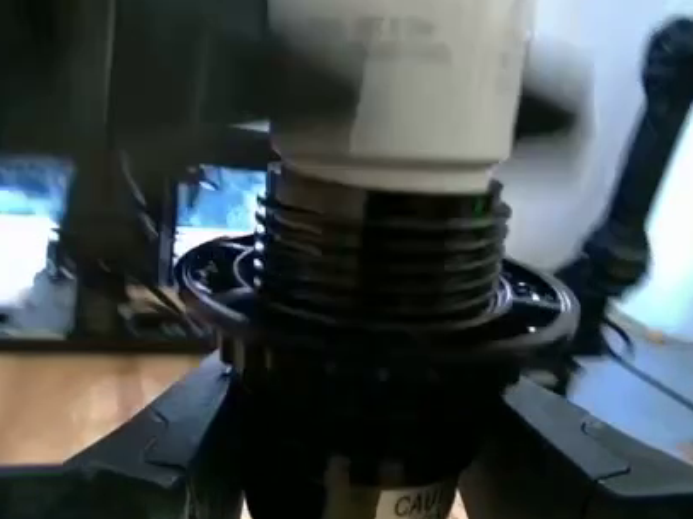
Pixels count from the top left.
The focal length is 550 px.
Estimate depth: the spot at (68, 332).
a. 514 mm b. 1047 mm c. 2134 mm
a. 514 mm
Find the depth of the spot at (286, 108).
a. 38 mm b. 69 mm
b. 69 mm
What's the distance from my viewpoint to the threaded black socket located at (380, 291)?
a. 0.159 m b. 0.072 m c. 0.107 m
b. 0.072 m
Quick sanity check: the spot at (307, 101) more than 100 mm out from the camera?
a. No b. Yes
a. No
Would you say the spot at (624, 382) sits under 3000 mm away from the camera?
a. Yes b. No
a. Yes
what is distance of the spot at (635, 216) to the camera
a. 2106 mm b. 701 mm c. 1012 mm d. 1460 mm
b. 701 mm
